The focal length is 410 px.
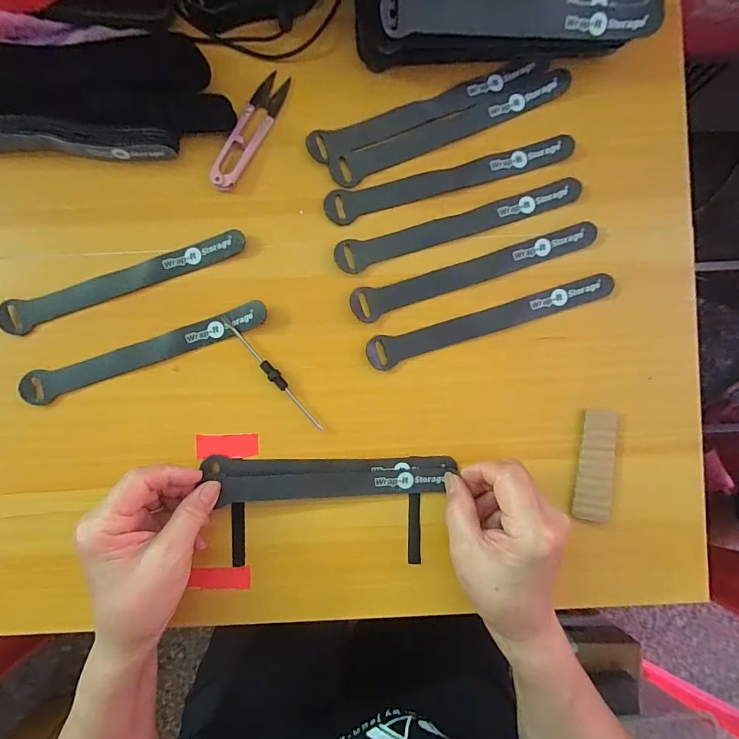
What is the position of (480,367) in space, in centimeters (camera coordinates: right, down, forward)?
(8.6, 0.0, 33.5)

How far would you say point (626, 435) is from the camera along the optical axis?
343mm

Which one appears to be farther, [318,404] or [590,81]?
[590,81]

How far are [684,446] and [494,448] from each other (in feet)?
0.496

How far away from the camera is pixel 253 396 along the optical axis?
315 millimetres

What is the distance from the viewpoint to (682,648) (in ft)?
3.022

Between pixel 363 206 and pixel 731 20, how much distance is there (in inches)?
21.30

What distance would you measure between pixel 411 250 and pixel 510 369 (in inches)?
4.81

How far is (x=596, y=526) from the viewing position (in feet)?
1.109

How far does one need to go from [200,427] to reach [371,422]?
0.135 m

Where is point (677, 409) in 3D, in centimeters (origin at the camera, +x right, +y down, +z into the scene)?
(24.2, 3.4, 34.4)

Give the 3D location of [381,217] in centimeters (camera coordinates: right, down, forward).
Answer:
(0.8, -11.8, 33.9)

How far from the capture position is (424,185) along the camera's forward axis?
1.133 feet

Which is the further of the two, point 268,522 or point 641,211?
point 641,211

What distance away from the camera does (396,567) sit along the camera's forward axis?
0.319 m

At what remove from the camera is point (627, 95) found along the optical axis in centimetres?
35.8

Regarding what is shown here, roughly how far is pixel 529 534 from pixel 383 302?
191 mm

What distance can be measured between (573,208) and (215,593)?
40.9 cm

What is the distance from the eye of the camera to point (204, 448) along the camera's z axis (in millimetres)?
312

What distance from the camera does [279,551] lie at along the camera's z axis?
316mm
